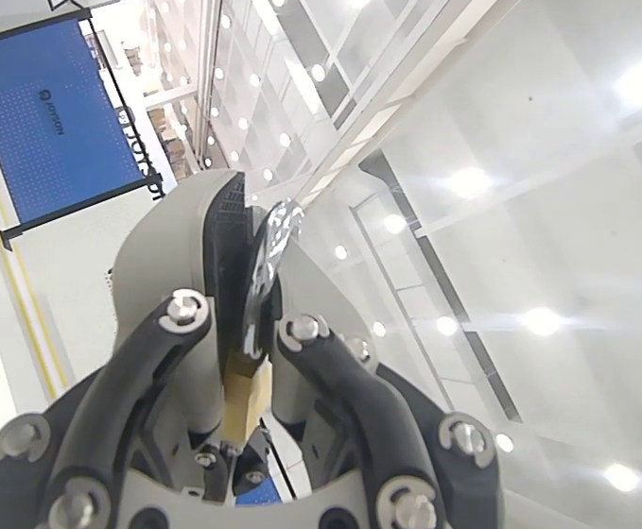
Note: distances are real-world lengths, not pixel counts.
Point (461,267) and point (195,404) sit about 20.5 ft from each other.
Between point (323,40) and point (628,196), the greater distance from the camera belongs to point (323,40).
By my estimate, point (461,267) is 19.9 ft from the camera.
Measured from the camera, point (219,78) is 20.7 ft away.
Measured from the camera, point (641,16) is 14.0 ft away.
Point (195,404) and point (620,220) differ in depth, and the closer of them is point (195,404).
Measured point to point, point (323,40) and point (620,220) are 12.7 ft apart.
